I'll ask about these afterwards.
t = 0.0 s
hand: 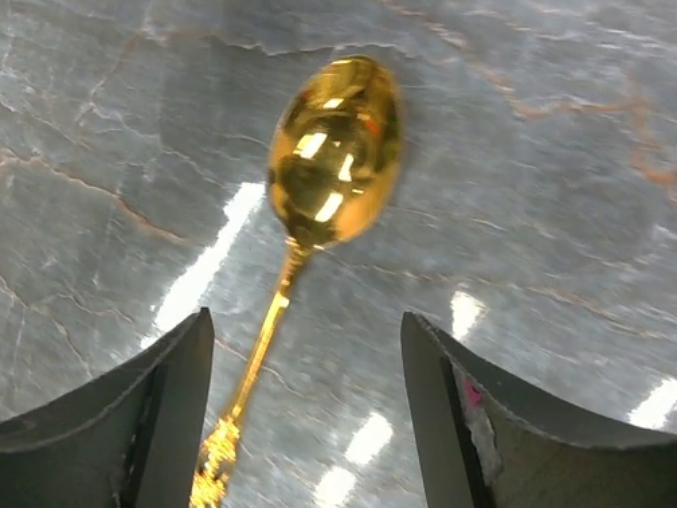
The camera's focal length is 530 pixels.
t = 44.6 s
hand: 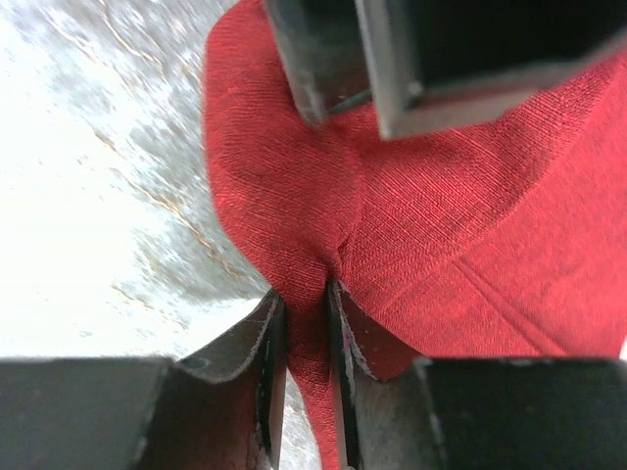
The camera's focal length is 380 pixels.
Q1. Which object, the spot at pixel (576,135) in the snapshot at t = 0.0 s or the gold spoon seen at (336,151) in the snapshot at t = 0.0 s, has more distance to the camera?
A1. Between the spot at pixel (576,135) in the snapshot at t = 0.0 s and the gold spoon seen at (336,151) in the snapshot at t = 0.0 s, the more distant from the lens is the spot at pixel (576,135) in the snapshot at t = 0.0 s.

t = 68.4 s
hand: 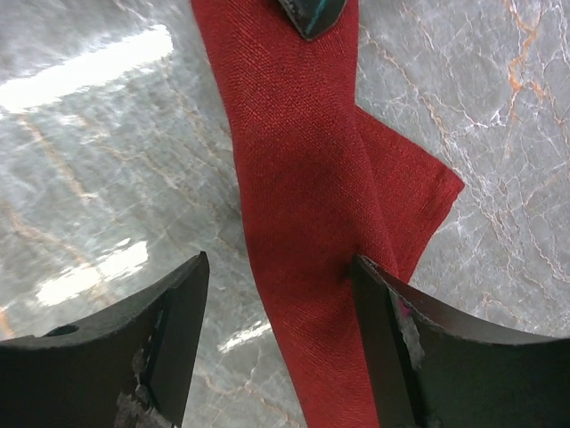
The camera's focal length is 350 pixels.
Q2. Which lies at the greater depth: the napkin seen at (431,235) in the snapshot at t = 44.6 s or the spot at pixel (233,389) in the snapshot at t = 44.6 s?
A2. Comparing the spot at pixel (233,389) in the snapshot at t = 44.6 s and the napkin seen at (431,235) in the snapshot at t = 44.6 s, the more distant object is the napkin seen at (431,235) in the snapshot at t = 44.6 s.

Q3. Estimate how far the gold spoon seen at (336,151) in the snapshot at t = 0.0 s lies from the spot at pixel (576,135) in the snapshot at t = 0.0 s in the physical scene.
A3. The direct distance between the spot at pixel (576,135) in the snapshot at t = 0.0 s and the gold spoon seen at (336,151) in the snapshot at t = 0.0 s works out to 8.5 cm.

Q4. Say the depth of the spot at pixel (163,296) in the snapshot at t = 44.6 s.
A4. The range from the camera to the spot at pixel (163,296) in the snapshot at t = 44.6 s is 13.9 cm.

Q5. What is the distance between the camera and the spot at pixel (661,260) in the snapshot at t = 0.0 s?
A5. From where the picture was taken, the spot at pixel (661,260) in the snapshot at t = 0.0 s is about 18.3 cm away.

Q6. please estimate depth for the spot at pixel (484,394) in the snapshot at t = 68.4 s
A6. The distance from the camera to the spot at pixel (484,394) in the snapshot at t = 68.4 s comes out to 5.6 cm.

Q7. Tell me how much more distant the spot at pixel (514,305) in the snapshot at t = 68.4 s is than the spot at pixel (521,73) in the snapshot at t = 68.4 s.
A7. The spot at pixel (514,305) in the snapshot at t = 68.4 s sits deeper in the scene than the spot at pixel (521,73) in the snapshot at t = 68.4 s, by 3.9 cm.

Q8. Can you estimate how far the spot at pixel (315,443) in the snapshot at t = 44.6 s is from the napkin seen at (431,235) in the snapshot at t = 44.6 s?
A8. Measured point to point, the napkin seen at (431,235) in the snapshot at t = 44.6 s and the spot at pixel (315,443) in the snapshot at t = 44.6 s are 12.3 cm apart.

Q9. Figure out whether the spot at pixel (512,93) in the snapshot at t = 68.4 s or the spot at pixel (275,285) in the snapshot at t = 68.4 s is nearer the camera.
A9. Of the spot at pixel (275,285) in the snapshot at t = 68.4 s and the spot at pixel (512,93) in the snapshot at t = 68.4 s, the camera is closer to the spot at pixel (275,285) in the snapshot at t = 68.4 s.

